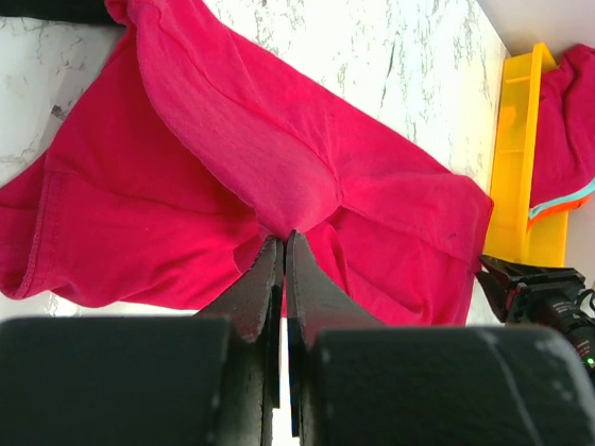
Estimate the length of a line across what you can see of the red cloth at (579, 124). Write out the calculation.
Physical span ≈ 24.7 cm
Edge pixels: (573, 192), (586, 46)
Span in pixels = sqrt((586 - 573)^2 + (192 - 46)^2) = 147 px
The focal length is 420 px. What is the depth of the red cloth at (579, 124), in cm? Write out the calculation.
Distance = focal length * physical span / span in pixels = 420 * 24.7 / 147 = 70.6 cm
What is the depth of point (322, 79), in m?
0.399
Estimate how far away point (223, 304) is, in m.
0.085
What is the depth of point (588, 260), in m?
0.776
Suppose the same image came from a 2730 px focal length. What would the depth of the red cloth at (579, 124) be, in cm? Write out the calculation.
Distance = focal length * physical span / span in pixels = 2730 * 24.7 / 147 = 458.7 cm
